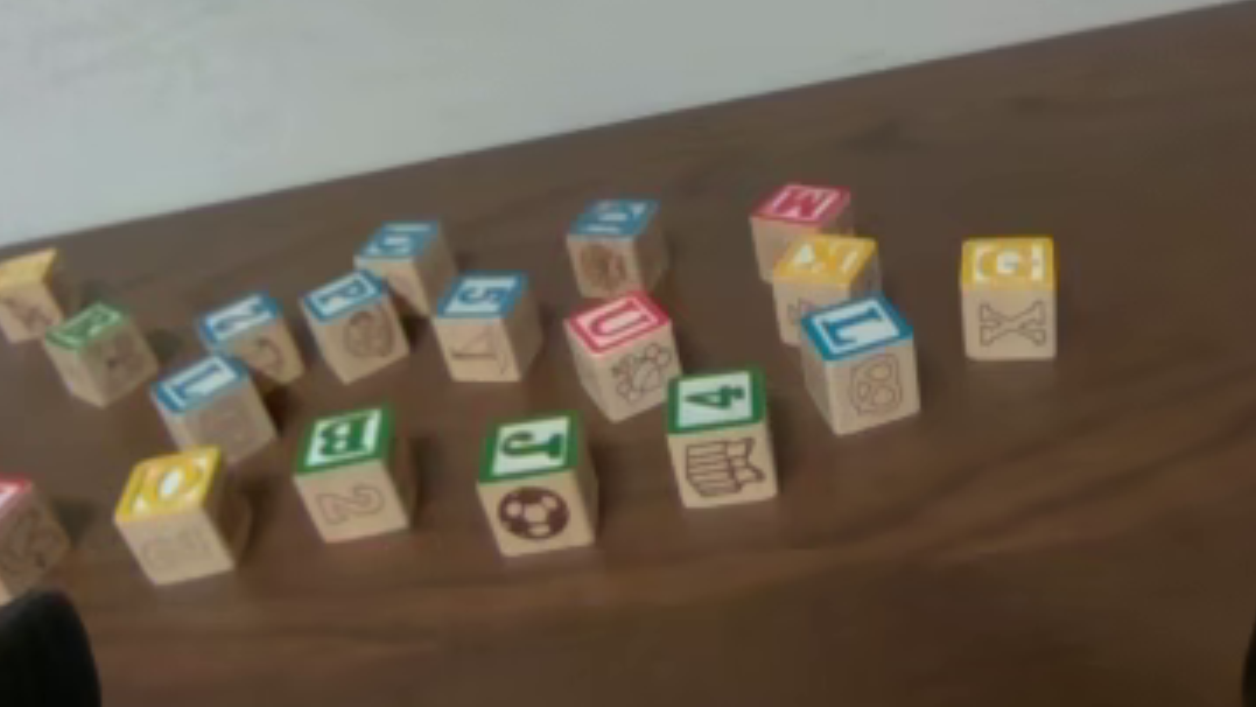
Q: Moving rightward in the image from the wooden cube @ column 355, row 456, is the gripper heading away from or toward the block @ column 858, row 351?
A: toward
Q: To keep a tool well away from the block @ column 858, row 351, on which side of the wooden cube @ column 355, row 456 should it wait, left or right in the image?
A: left
